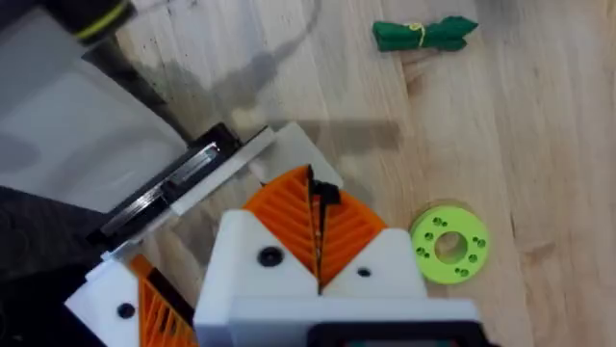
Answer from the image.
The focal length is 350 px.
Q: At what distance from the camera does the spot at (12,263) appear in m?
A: About 1.23 metres
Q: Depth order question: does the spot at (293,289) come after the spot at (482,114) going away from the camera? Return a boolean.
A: False
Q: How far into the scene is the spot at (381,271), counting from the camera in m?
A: About 0.14 metres
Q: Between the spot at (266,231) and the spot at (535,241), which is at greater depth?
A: The spot at (535,241)
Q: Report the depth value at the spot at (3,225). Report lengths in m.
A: About 1.21 metres
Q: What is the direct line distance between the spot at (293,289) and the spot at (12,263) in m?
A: About 1.55 metres
